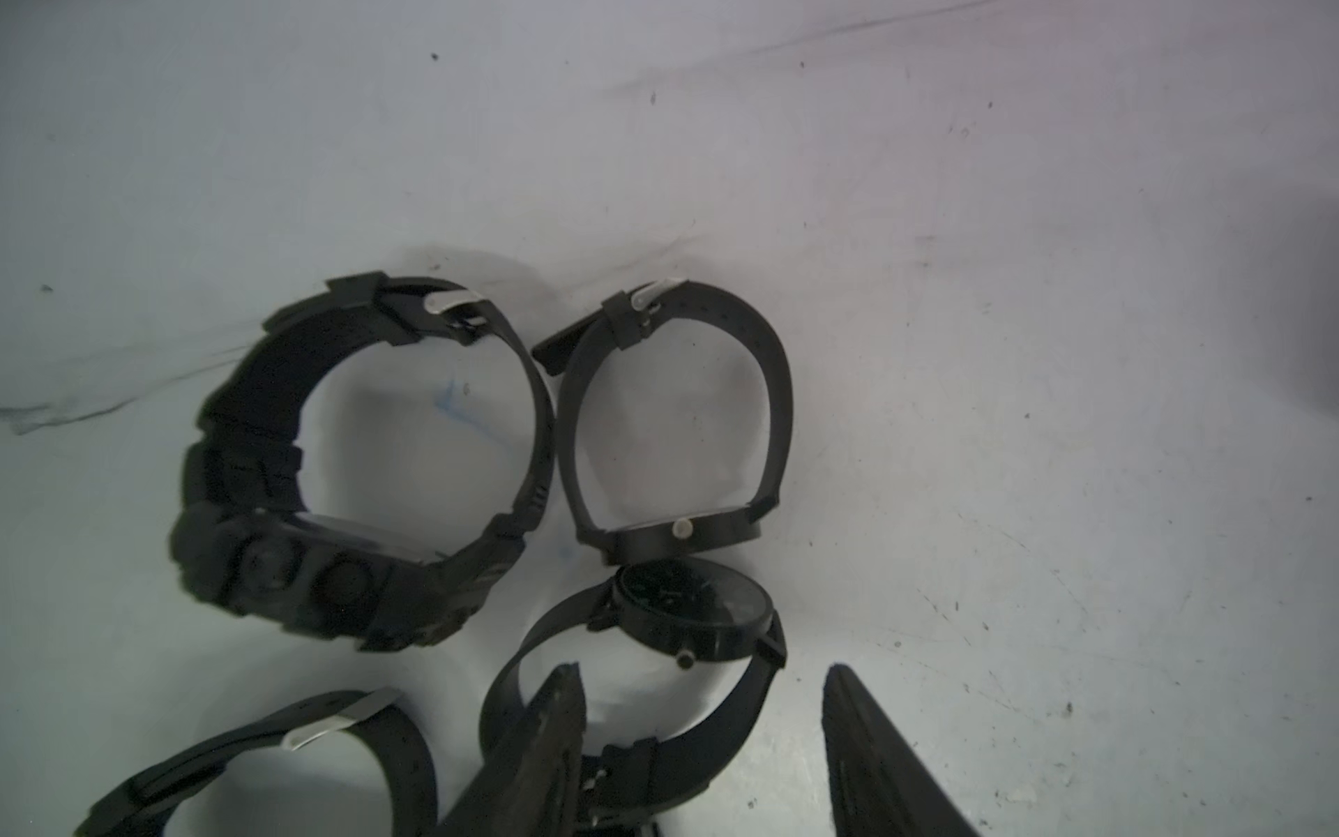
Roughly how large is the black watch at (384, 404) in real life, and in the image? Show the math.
True size ≈ 7.7 cm
Edges: (324, 637), (418, 278)
Apparent size = sqrt((418 - 324)^2 + (637 - 278)^2) = 371 px
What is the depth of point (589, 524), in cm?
11.1
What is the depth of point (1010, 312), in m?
0.149
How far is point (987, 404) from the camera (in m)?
0.148
